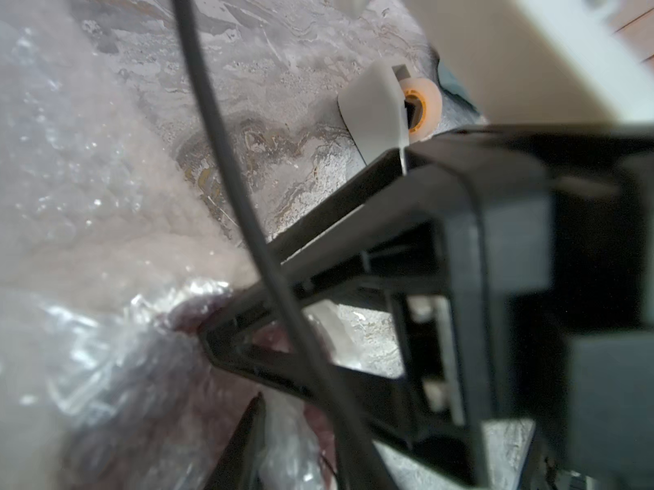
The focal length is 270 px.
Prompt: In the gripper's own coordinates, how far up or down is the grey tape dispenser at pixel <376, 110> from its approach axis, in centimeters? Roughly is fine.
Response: Up by 8 cm.

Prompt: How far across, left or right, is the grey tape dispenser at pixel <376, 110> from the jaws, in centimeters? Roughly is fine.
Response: Right by 6 cm.

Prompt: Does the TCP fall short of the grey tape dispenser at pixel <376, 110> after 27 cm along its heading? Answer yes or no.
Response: No.

